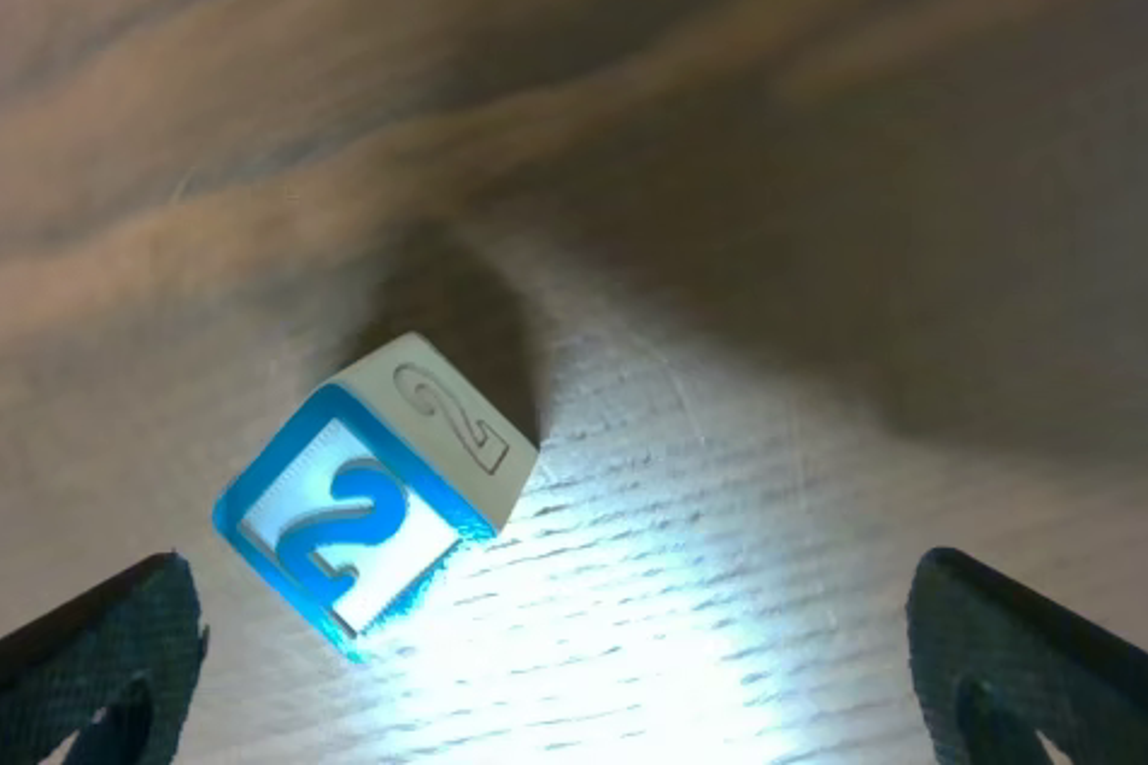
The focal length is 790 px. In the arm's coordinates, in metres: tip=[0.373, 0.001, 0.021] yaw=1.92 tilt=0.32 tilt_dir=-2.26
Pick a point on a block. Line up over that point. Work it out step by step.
Block: at (387, 479)
Going straight down, the gripper lands at: (576, 512)
Error right in the image ~ -0.020 m
Error up in the image ~ 0.016 m
Image right, in the arm's axes = (cos(yaw), sin(yaw)) = (cos(1.92), sin(1.92)) = (-0.342, 0.940)
Image up, in the arm's axes = (-sin(yaw), cos(yaw)) = (-0.940, -0.342)
Move = error right * image right + error up * image up = -0.020 * (-0.342, 0.940) + 0.016 * (-0.940, -0.342) = (-0.008, -0.024) m
Goal = tip + move = (0.373, 0.001) + (-0.008, -0.024) = (0.365, -0.023) m
Length of the move = sqrt((-0.008)**2 + (-0.024)**2) = 0.025 m
Lined up already (within 0.02 m)? 0.025 >= 0.02, so no
